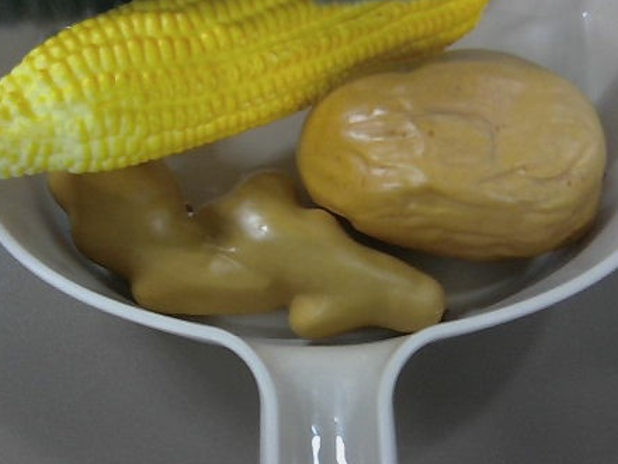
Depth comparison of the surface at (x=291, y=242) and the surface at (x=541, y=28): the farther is the surface at (x=541, y=28).
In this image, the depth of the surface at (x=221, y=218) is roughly 20.2cm.
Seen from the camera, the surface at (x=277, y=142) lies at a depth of 23.6cm.
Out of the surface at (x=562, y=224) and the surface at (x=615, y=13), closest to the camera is the surface at (x=562, y=224).
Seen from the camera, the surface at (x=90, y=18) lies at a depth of 18.5cm.
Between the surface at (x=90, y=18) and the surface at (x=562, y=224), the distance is 14.6cm.
